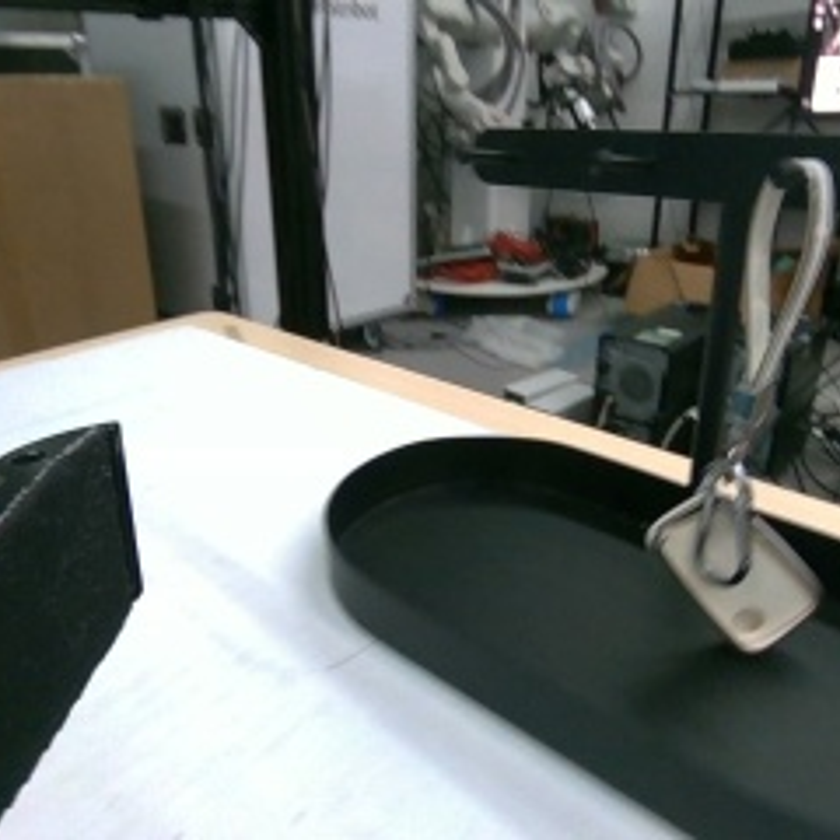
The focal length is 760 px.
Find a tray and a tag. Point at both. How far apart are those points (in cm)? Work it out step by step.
Tray: pixel (796, 743), depth ≈ 26.1 cm
Tag: pixel (754, 607), depth ≈ 29.4 cm
Difference across the image ≈ 3.9 cm
Depth difference = 29.4 − 26.1 = 3.3 cm
Total distance = √(difference across the image² + depth difference²) = √(3.9² + 3.3²) = 5.1 cm
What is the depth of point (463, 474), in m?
0.426
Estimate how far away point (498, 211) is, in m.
3.162
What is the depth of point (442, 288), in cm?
300.0
